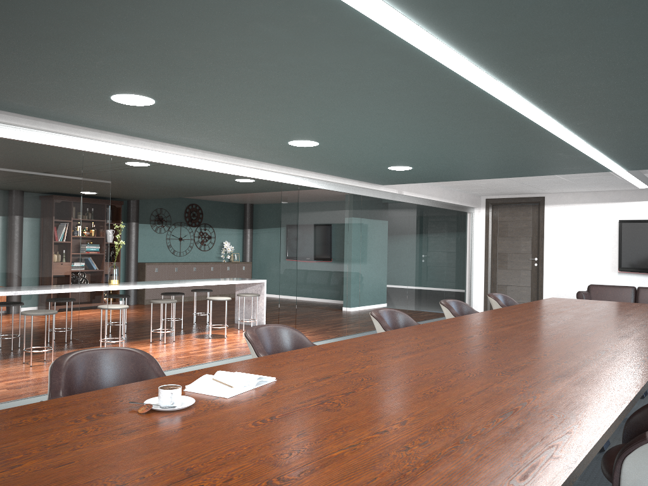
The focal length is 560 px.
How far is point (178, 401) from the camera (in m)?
1.622
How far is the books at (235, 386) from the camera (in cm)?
191.4
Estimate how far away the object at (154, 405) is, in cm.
161.1
